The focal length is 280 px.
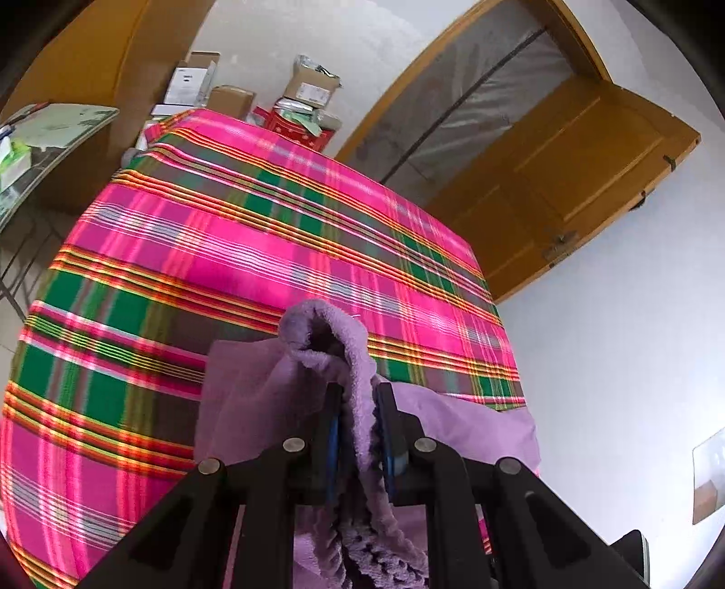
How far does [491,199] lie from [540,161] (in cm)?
38.2

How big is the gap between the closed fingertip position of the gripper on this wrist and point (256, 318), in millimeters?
161

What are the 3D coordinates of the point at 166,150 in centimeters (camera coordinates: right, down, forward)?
(-27.0, -23.5, 26.5)

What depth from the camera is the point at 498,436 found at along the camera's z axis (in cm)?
34.0

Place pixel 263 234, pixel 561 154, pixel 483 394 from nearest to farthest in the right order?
1. pixel 263 234
2. pixel 483 394
3. pixel 561 154

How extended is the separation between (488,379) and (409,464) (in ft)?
1.420

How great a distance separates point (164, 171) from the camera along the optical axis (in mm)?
254

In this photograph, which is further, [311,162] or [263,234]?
[311,162]

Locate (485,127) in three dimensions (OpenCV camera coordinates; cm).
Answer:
(81.9, -123.6, 135.4)

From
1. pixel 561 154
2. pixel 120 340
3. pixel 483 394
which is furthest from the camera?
pixel 561 154

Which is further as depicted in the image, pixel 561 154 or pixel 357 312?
pixel 561 154

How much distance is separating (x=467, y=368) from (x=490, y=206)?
128.5 centimetres

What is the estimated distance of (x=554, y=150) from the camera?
0.995m

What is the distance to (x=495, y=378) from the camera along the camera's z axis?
459 mm

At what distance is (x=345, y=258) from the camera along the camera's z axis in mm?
373

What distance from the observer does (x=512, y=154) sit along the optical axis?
1.271 m

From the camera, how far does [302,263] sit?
0.322 meters

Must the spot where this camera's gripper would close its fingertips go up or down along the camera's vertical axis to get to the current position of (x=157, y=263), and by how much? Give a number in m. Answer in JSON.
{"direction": "up", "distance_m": 0.087}

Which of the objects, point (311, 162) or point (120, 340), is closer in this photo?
point (120, 340)

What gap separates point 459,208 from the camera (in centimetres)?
158.7

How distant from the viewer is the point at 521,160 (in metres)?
1.200

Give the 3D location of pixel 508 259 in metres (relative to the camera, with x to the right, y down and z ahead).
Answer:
(0.696, -0.274, 1.148)

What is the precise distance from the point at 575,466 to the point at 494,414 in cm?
104.3

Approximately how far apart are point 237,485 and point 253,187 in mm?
375

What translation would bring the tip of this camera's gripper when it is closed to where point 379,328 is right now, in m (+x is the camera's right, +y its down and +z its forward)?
(0.024, -0.022, 0.214)

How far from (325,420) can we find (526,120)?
2.023 meters

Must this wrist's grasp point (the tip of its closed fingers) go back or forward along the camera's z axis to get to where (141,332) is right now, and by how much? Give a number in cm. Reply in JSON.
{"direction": "forward", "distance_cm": 4.7}
